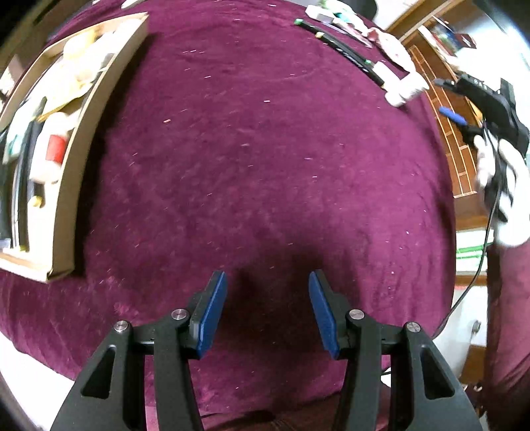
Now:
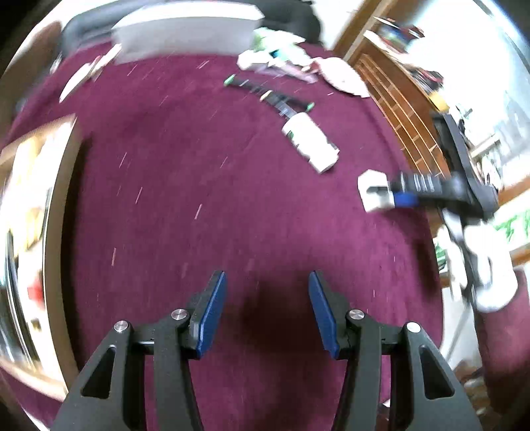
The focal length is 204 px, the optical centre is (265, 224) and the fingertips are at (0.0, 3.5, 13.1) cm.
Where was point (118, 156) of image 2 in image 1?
[179, 58]
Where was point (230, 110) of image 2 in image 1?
[299, 43]
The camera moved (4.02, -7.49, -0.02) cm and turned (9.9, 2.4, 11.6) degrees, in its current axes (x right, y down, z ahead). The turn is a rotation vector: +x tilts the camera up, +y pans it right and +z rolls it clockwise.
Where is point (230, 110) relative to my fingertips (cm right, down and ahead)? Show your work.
In image 1: (299, 43)
Lens distortion: too large to triangulate
Depth by eye ≈ 26.2 cm
Right of the camera ≈ -5.1 cm
Down from the camera ≈ -16.6 cm
Offset = (right, down, depth) − fingertips = (-5.1, -16.6, 26.2) − (0.0, 3.5, 13.1) = (-5.1, -20.1, 13.1) cm
Between the fingers? no
